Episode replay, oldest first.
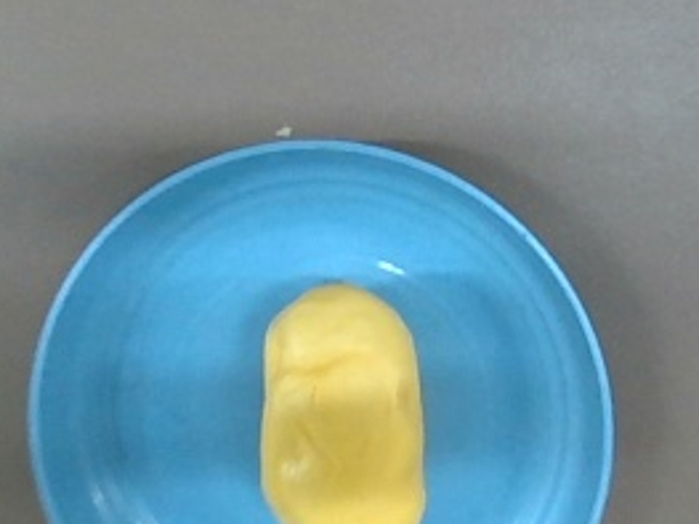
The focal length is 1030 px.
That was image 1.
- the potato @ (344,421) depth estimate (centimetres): 30.9
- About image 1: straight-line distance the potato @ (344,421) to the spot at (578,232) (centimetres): 10.4
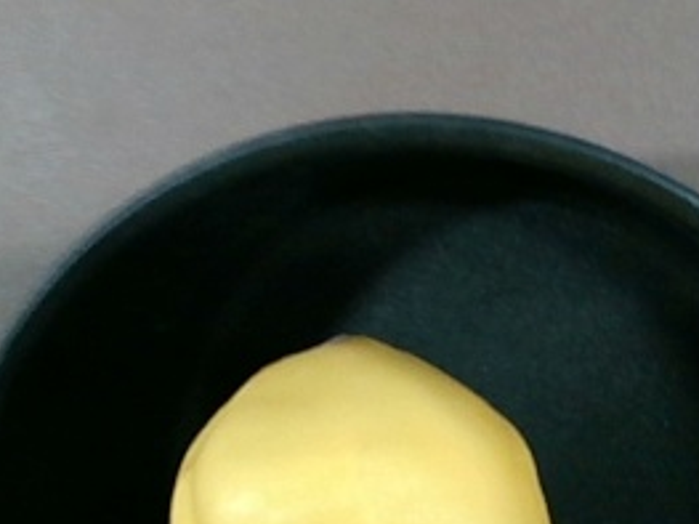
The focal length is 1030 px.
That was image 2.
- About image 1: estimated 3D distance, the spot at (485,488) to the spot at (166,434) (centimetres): 11.3
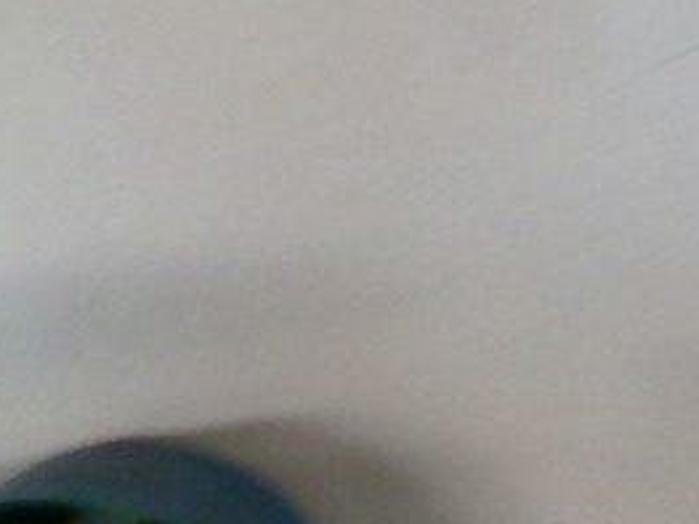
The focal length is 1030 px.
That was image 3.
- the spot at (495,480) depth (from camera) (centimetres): 37.6
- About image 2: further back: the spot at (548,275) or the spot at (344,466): spot at (548,275)
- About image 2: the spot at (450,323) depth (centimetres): 23.6
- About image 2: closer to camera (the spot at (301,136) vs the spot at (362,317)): spot at (301,136)
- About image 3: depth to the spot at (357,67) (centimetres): 37.1
